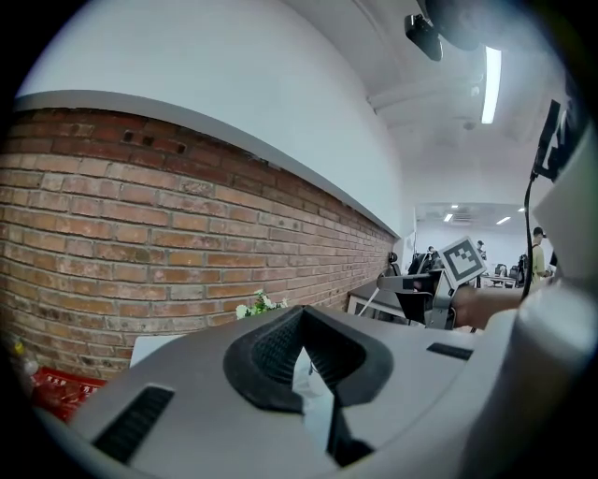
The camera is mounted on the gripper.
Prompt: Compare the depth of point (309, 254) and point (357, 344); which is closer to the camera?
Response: point (357, 344)

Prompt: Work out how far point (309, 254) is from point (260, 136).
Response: 59.5 cm

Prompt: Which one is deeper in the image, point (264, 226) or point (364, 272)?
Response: point (364, 272)

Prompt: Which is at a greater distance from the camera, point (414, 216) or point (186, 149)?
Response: point (414, 216)

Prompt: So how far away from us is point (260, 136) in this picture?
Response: 38.0 cm

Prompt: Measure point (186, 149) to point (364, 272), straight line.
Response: 160.8 cm

